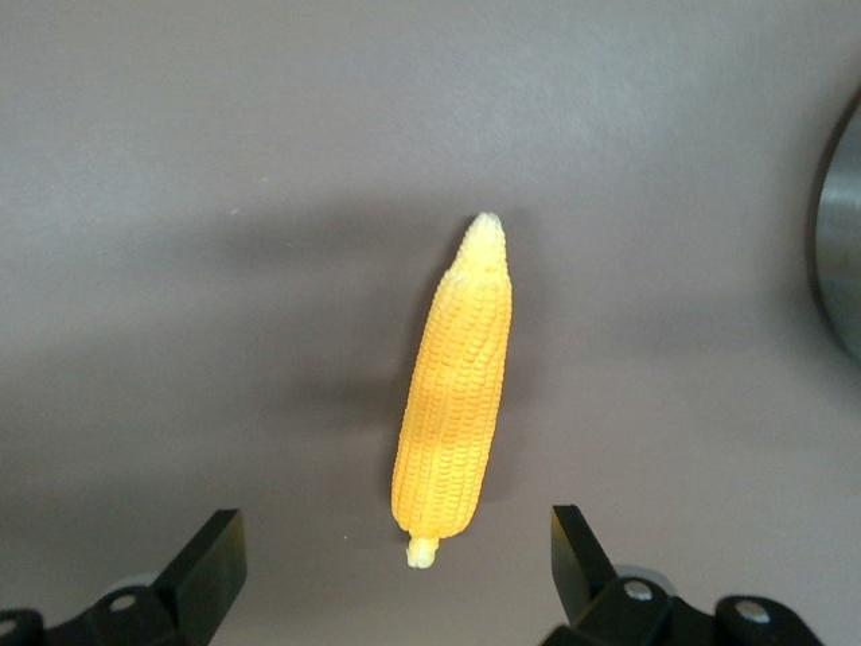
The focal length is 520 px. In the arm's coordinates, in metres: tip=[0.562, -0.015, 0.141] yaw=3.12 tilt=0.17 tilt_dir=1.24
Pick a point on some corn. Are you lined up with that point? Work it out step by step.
Corn: at (455, 389)
Where the gripper would land: (421, 381)
Gap right in the picture ≈ 0.018 m
Gap up in the picture ≈ -0.002 m
Picture right, in the arm's axes = (cos(yaw), sin(yaw)) = (cos(3.12), sin(3.12)) = (-1.000, 0.022)
Picture up, in the arm's axes = (-sin(yaw), cos(yaw)) = (-0.022, -1.000)
Move = gap right × picture right + gap up × picture up = 0.018 × (-1.000, 0.022) + (-0.002) × (-0.022, -1.000) = (-0.018, 0.002) m
Target = tip + move = (0.562, -0.015) + (-0.018, 0.002) = (0.544, -0.013) m
Length of the move = √((-0.018)² + 0.002²) = 0.018 m
Lined up (within 0.02 m)? 0.018 < 0.02, so yes
